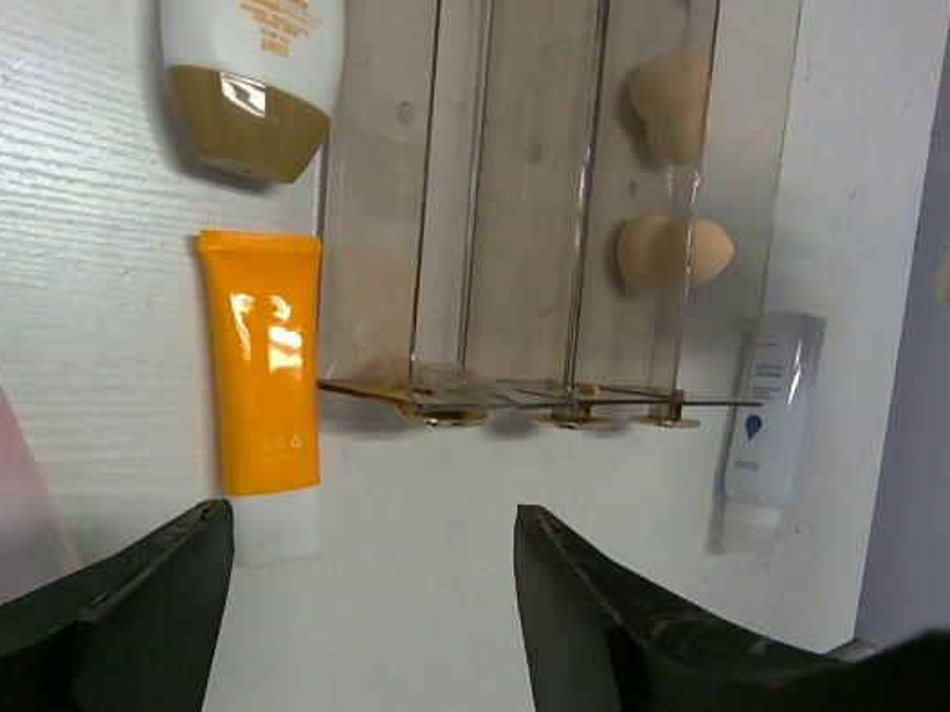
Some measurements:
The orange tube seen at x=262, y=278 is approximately 1.3 inches in width.
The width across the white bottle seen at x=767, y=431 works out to 1.6 inches.
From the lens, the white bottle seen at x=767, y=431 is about 18.2 inches away.
